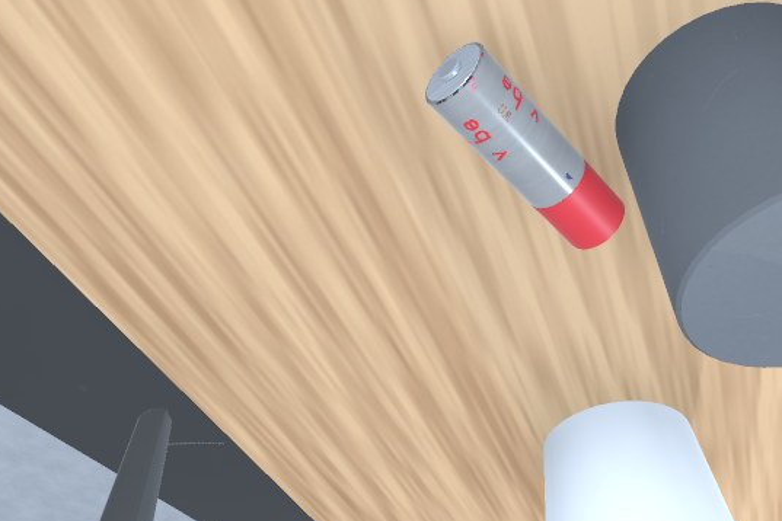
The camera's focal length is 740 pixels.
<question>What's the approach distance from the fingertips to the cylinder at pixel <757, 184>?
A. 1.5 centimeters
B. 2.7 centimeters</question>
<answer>A</answer>
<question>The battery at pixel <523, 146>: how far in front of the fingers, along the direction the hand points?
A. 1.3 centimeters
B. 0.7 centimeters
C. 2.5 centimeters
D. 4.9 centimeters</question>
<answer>D</answer>
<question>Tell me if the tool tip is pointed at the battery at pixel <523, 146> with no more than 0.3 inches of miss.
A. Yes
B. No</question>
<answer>B</answer>
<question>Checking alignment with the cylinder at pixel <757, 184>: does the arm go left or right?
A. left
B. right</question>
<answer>B</answer>
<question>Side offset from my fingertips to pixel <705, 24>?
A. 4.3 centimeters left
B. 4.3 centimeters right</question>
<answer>B</answer>
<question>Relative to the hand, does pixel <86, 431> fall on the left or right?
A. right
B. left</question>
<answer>B</answer>
